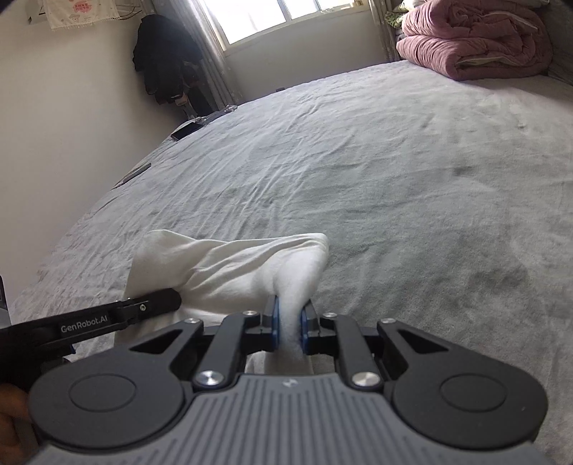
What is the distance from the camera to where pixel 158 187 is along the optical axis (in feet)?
2.27

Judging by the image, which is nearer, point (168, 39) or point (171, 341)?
point (171, 341)

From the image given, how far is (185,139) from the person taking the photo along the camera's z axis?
1.23 metres

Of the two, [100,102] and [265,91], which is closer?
[100,102]

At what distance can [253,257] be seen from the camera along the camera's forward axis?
0.18 meters

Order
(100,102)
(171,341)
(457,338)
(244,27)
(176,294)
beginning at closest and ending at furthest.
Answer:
(171,341)
(457,338)
(176,294)
(100,102)
(244,27)

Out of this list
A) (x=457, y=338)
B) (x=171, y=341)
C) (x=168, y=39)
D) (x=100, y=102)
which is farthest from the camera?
(x=168, y=39)

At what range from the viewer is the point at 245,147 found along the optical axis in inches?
25.23

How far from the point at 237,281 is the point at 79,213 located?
1850mm

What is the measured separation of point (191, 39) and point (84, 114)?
1.16 m

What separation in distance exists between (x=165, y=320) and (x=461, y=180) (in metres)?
0.34

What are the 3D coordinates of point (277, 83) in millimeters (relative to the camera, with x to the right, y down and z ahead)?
(-104, -1420, 2155)

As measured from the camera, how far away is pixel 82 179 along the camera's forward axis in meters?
1.42

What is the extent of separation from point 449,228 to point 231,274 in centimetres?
20.0

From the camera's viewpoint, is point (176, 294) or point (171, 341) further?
point (176, 294)

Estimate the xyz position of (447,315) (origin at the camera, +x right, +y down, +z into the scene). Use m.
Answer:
(0.115, 0.056, 0.162)

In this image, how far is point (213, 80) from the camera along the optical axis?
2.11 meters

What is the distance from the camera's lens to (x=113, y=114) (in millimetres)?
1641

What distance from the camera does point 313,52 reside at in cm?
190.9

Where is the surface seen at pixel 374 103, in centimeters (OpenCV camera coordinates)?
(21.9, -34.3, 59.3)

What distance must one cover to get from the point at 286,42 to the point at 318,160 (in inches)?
85.92

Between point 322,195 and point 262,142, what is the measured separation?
1.143ft

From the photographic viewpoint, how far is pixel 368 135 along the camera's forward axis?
444 mm
